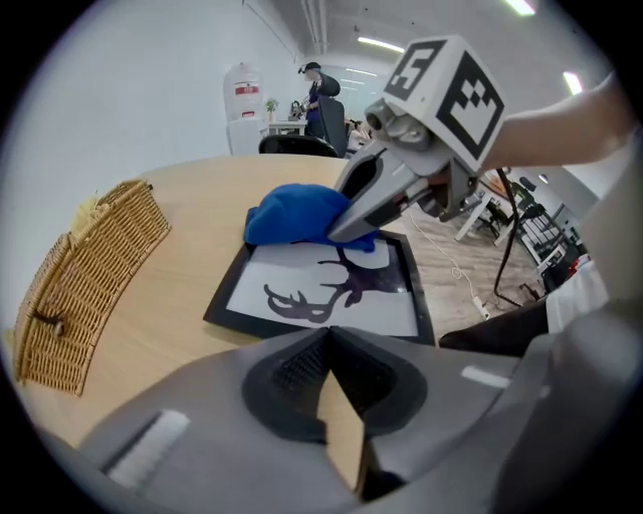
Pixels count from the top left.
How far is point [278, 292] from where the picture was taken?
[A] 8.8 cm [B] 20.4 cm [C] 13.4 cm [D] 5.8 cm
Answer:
C
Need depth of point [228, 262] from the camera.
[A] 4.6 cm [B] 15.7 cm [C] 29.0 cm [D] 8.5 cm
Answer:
B
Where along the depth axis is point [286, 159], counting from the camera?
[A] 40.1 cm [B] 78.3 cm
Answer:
A
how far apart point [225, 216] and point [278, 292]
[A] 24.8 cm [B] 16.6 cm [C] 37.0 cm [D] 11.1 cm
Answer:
B
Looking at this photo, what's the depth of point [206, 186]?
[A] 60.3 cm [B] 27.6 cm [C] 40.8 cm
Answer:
B
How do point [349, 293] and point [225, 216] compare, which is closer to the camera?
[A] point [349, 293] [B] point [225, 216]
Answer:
A
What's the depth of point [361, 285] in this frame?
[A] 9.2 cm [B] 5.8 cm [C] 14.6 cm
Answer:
C
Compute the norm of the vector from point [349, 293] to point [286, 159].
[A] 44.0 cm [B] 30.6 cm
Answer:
A
